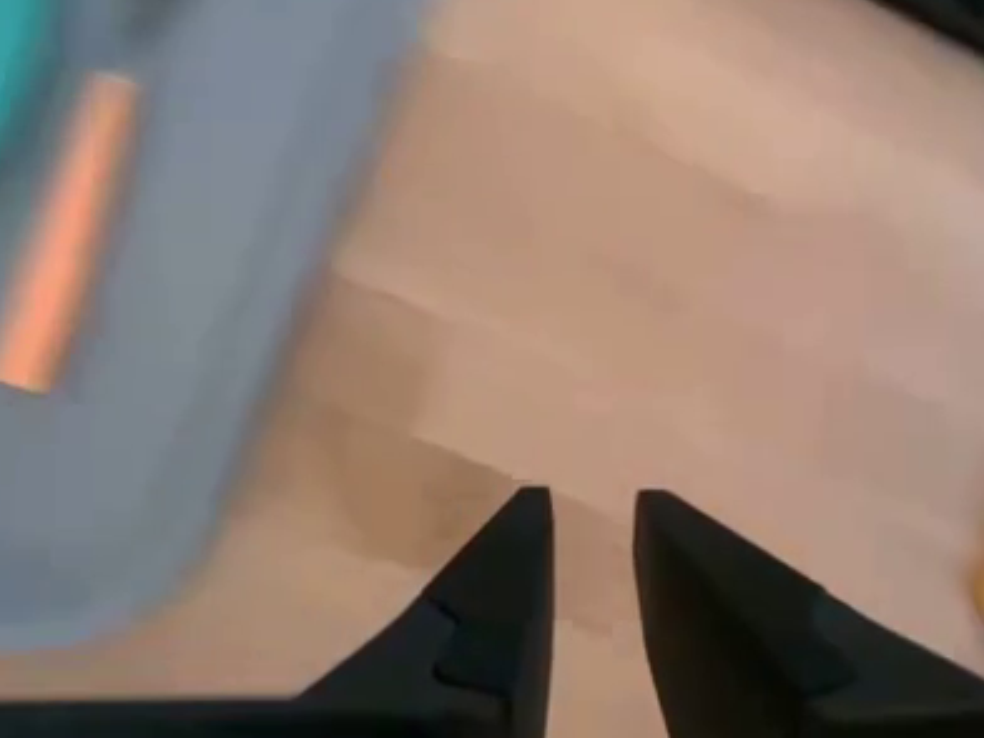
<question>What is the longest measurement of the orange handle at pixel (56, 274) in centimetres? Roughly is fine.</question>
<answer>11 cm</answer>
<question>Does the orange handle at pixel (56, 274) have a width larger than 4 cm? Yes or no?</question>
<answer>no</answer>
